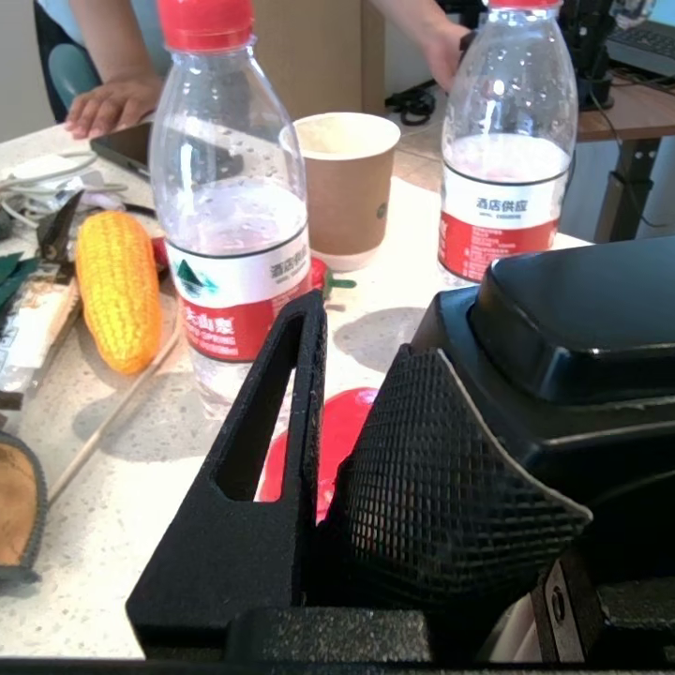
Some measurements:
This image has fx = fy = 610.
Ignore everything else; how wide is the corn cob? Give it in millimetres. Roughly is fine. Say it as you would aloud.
forty-seven millimetres

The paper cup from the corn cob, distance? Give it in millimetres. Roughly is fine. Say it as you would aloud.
one hundred fifty-five millimetres

